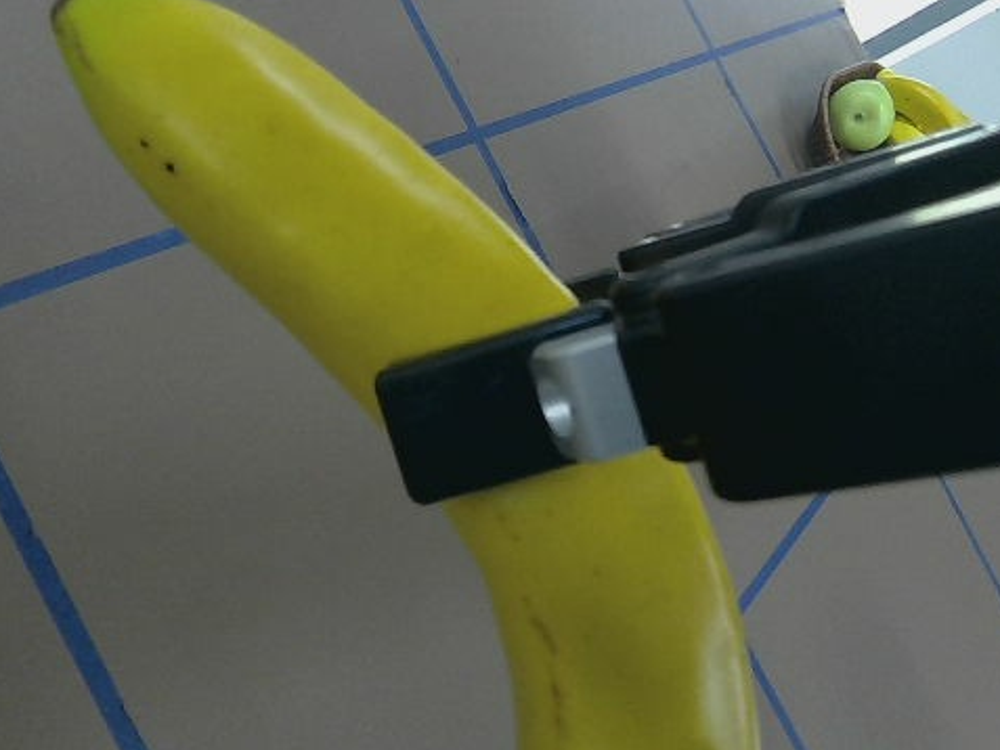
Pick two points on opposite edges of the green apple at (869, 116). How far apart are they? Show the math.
Real span ≈ 6.9 cm
Opposite edges: (829, 116), (894, 116)
Apparent span = 894 - 829 = 65 px
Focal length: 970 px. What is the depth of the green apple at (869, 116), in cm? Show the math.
Depth = focal length × real span / apparent span = 970 × 6.9 / 65 = 103.0 cm
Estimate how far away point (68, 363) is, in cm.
45.5
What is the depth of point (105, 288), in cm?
48.0
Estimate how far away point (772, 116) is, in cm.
104.2
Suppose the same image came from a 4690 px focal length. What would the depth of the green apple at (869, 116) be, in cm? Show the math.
Depth = focal length × real span / apparent span = 4690 × 6.9 / 65 = 497.9 cm
